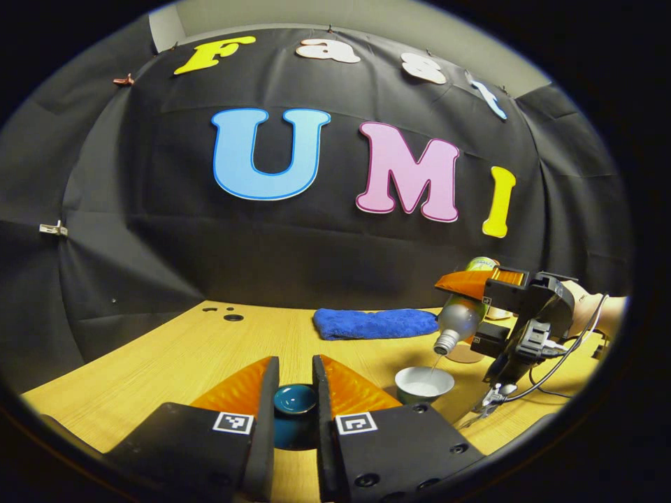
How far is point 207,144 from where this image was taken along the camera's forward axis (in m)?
0.486

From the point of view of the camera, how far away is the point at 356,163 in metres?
0.611

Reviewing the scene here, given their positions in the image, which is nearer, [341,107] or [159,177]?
[159,177]

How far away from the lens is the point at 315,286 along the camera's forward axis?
67.4cm

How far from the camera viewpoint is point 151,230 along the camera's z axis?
1.625 ft

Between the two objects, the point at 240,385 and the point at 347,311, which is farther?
the point at 347,311

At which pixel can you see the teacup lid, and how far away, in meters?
(295, 402), 0.091 meters

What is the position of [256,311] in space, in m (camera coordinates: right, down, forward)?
(-0.231, 0.206, 0.627)

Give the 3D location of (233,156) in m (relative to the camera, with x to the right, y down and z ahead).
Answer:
(-0.261, -0.294, 0.512)

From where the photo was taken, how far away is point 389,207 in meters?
0.656

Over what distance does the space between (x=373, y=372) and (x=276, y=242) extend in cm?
45.1

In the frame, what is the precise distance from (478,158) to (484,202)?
199mm

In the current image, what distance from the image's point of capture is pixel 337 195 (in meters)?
0.619

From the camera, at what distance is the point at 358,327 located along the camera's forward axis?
1.695ft

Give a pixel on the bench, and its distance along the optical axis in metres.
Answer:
[185,357], 0.278 metres

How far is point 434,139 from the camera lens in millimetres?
644

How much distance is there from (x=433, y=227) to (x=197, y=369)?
75.6 cm

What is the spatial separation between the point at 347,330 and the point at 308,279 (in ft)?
0.750

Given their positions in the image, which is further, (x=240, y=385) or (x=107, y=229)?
(x=107, y=229)
